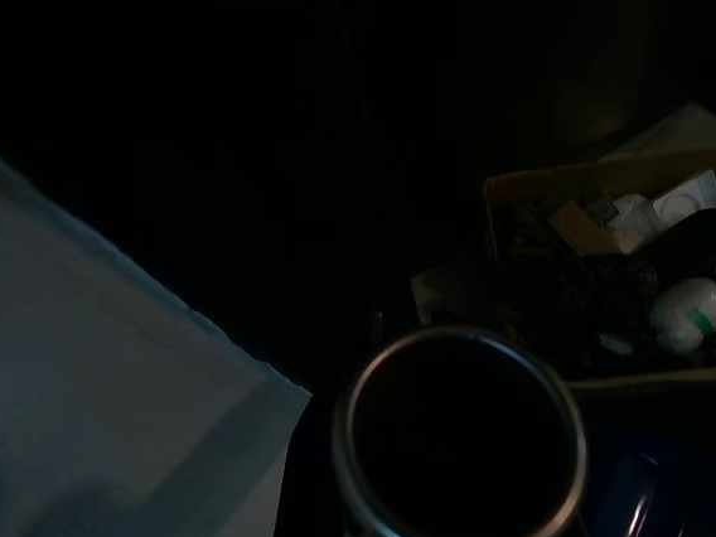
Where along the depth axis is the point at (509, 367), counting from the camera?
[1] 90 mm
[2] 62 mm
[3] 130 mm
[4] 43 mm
2
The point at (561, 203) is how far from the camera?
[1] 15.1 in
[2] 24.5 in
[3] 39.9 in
2
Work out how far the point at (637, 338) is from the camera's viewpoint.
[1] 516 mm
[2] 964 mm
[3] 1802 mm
1
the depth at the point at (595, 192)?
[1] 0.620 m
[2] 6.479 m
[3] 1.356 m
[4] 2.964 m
1
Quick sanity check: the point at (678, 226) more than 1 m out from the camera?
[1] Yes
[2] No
2
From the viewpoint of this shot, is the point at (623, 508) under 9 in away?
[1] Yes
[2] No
2
